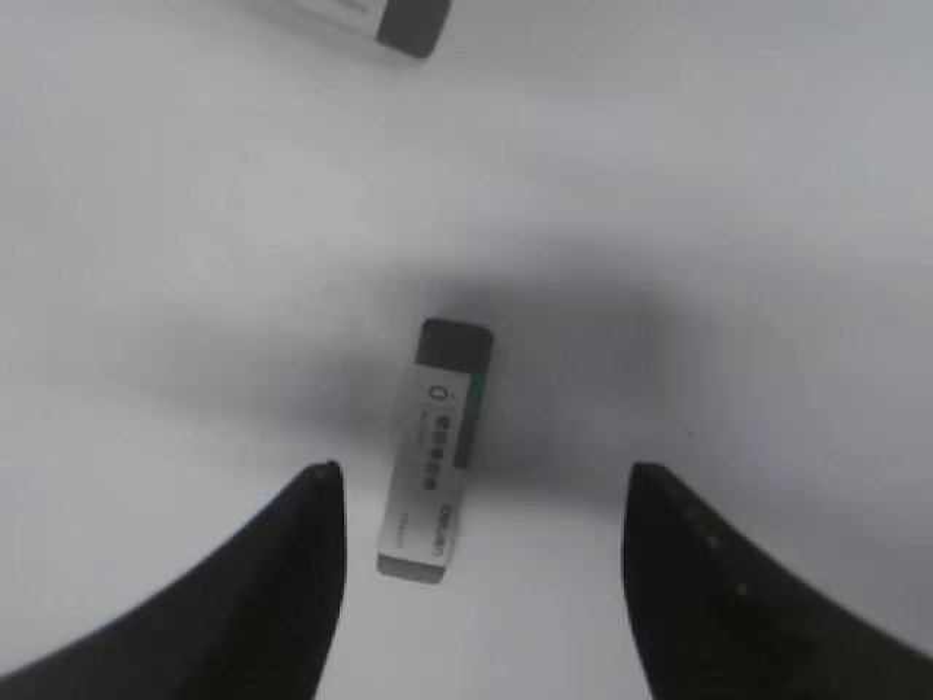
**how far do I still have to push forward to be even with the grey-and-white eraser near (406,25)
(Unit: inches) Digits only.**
1.8

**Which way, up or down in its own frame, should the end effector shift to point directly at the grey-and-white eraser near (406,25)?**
up

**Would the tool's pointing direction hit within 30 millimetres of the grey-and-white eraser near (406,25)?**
No.

